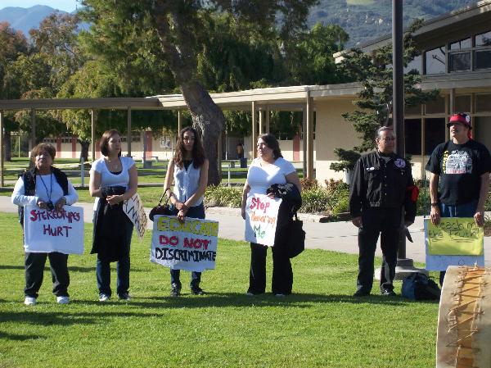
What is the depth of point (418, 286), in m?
8.97
